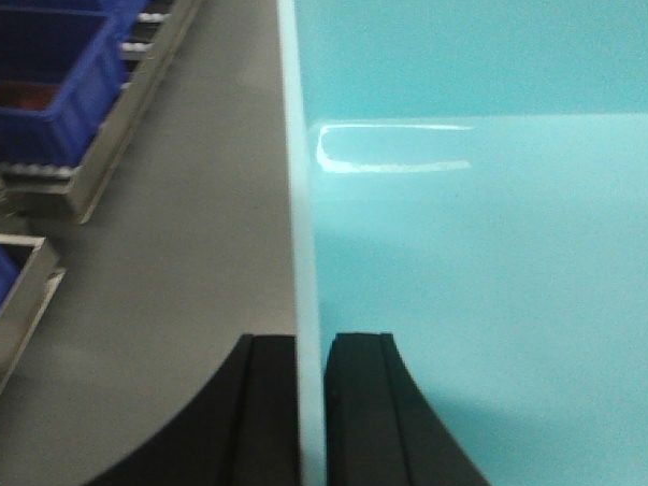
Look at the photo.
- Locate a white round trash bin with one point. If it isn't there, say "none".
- none
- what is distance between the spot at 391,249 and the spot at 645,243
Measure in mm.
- About 96 mm
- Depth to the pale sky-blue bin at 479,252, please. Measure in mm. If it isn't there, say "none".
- About 210 mm
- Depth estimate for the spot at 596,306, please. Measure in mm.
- About 206 mm
